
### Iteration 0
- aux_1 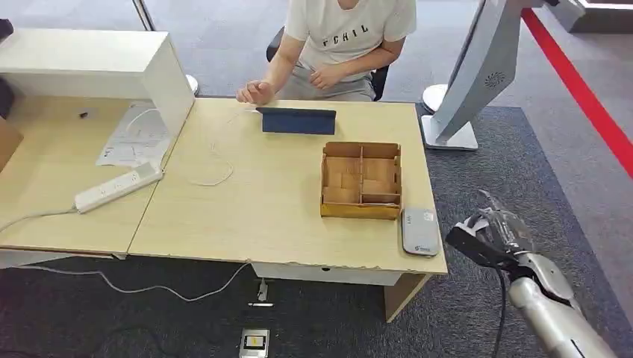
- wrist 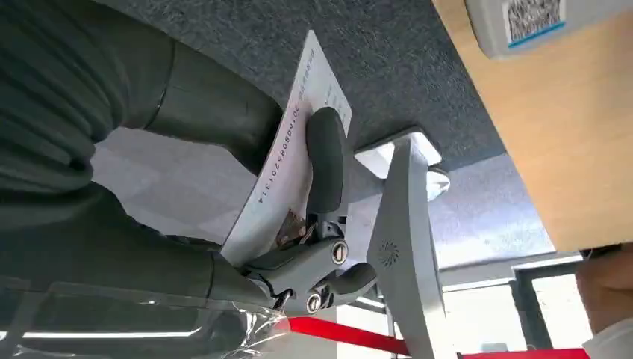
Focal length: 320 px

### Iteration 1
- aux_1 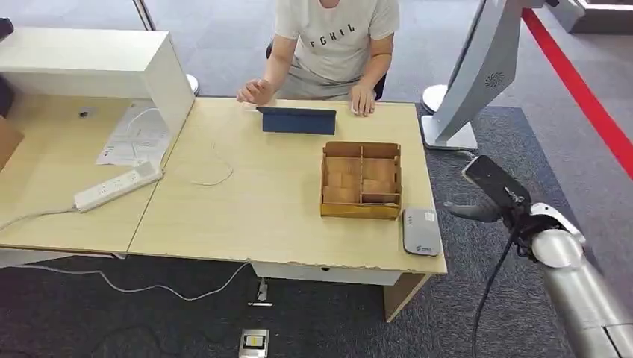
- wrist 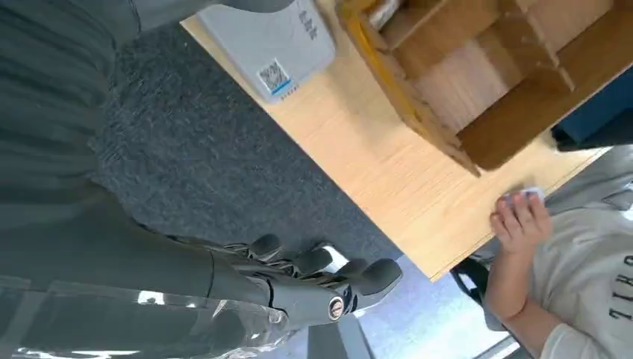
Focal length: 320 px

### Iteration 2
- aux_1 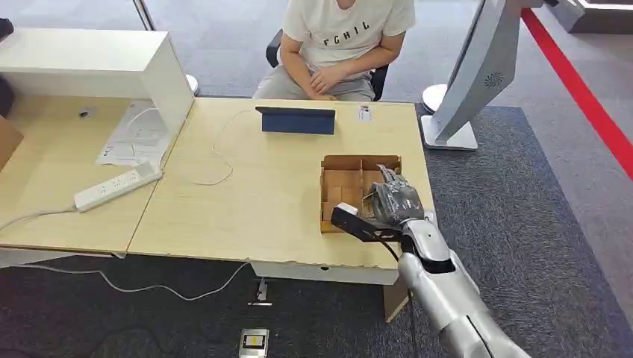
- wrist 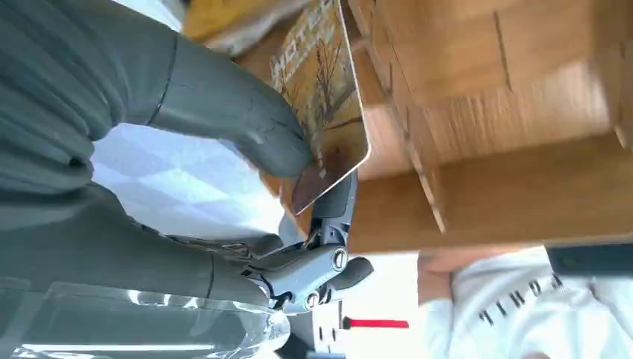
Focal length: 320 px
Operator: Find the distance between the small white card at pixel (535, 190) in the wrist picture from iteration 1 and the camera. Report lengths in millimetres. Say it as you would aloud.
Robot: five hundred twenty-four millimetres
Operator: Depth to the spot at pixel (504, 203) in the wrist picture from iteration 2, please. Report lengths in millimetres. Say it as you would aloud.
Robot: two hundred fifty-one millimetres
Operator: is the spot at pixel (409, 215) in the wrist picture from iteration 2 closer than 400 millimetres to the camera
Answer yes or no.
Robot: yes
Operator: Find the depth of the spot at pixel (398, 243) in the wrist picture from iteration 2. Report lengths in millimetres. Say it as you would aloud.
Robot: two hundred seventy-seven millimetres
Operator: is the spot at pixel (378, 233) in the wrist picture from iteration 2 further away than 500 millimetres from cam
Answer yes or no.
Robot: no
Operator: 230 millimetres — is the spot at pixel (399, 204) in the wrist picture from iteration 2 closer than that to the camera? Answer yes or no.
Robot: no
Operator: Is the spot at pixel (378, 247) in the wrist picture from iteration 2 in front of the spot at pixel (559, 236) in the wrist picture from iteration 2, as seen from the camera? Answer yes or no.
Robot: no
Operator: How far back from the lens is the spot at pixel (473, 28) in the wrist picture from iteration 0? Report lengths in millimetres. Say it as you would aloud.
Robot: one hundred fifty-four millimetres
